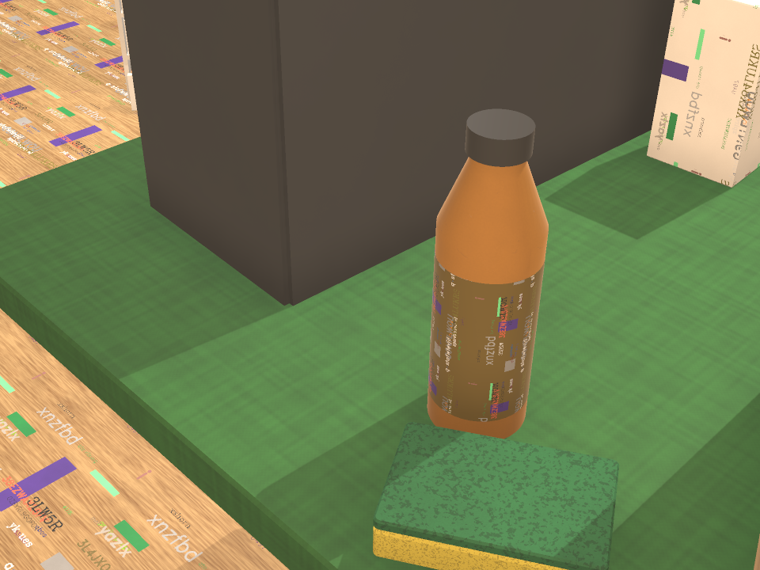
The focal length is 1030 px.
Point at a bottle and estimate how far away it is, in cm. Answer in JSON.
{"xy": [488, 281], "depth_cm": 46.6}
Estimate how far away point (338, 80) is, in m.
0.560
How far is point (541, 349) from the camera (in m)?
0.587
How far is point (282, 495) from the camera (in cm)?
49.4
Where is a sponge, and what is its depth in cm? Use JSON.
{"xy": [494, 504], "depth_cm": 45.8}
